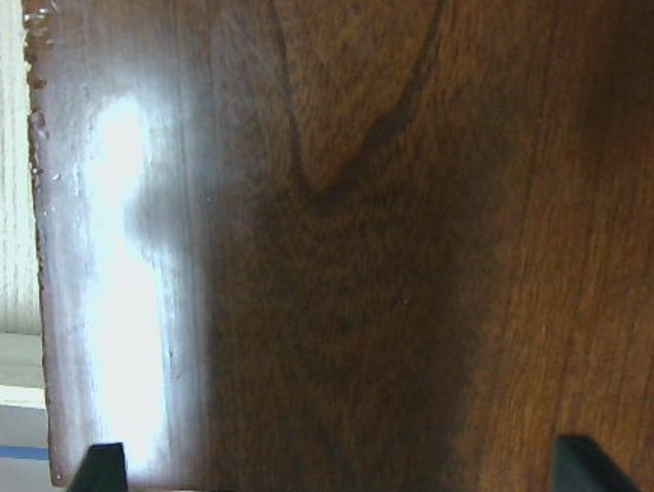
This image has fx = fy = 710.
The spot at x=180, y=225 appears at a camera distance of 22.2cm.
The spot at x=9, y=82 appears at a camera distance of 29.8cm.
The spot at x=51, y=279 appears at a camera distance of 22.8cm.
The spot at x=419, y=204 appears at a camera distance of 22.1cm.
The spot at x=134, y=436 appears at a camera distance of 24.6cm.
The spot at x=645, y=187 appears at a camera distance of 22.0cm.
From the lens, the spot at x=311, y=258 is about 22.6cm away.
